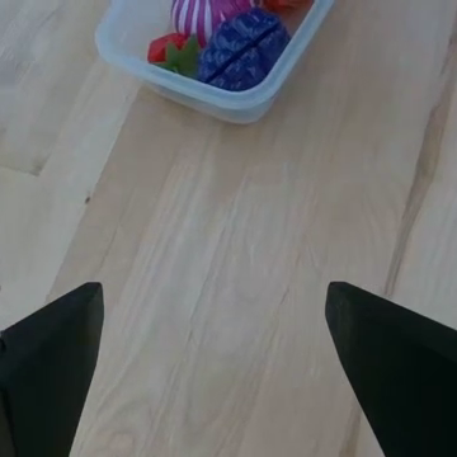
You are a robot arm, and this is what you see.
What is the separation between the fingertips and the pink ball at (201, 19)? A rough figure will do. About 21 cm from the pink ball at (201, 19).
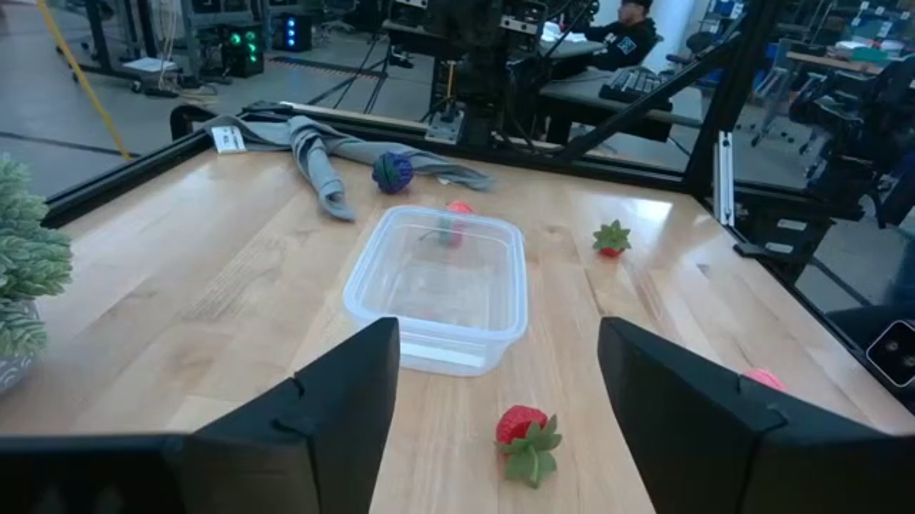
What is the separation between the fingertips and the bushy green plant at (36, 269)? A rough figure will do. About 25 cm from the bushy green plant at (36, 269).
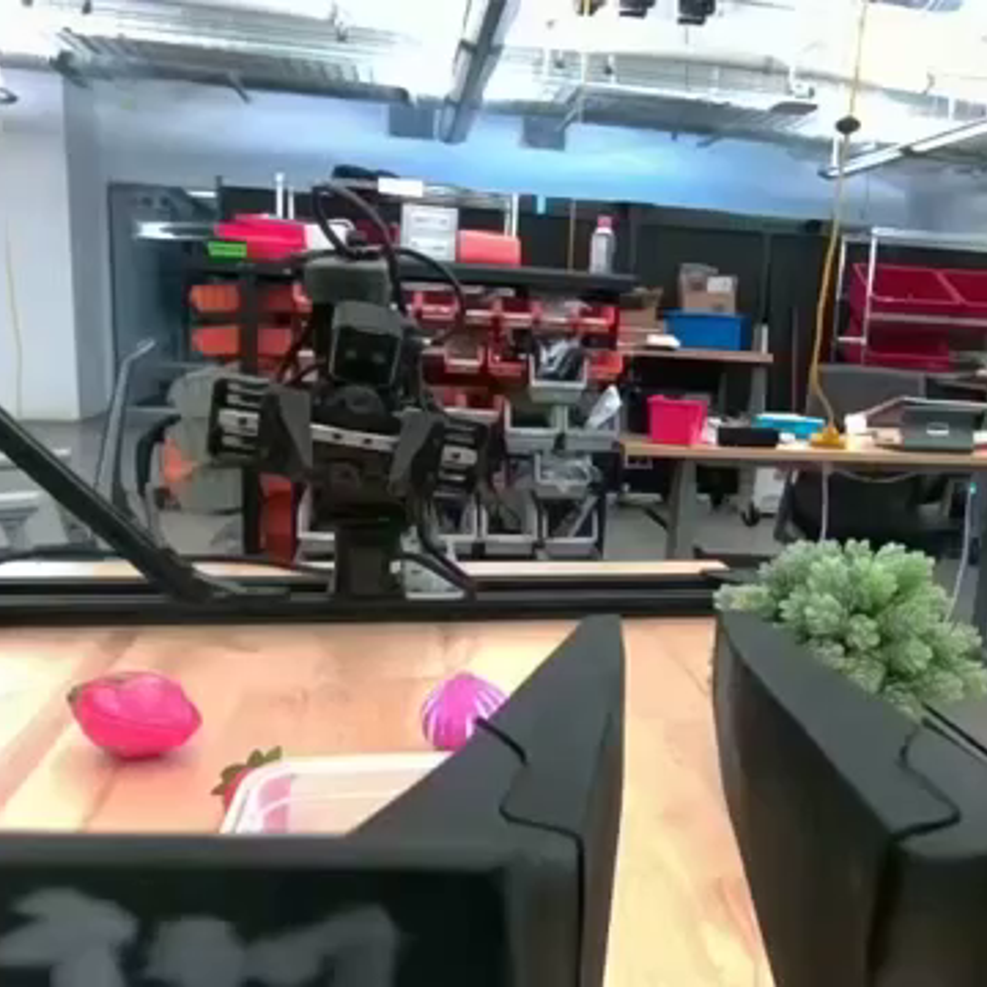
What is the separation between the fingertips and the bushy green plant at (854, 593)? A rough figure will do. About 39 cm from the bushy green plant at (854, 593).
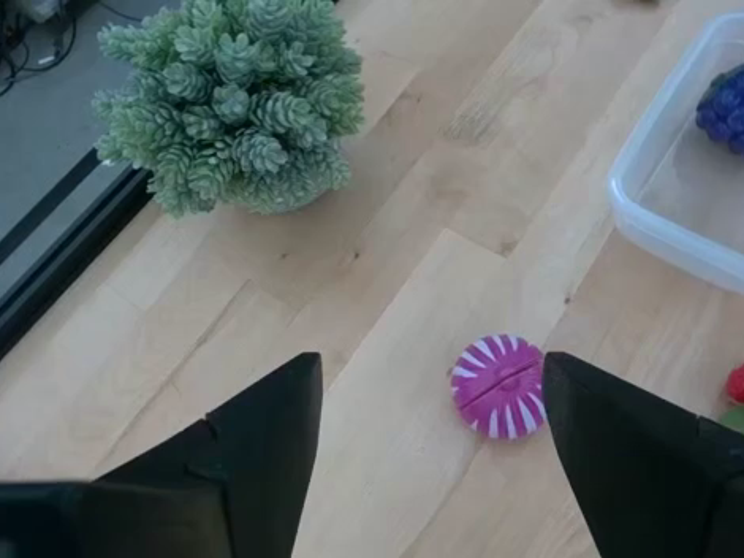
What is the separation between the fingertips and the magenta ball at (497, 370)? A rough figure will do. About 16 cm from the magenta ball at (497, 370).
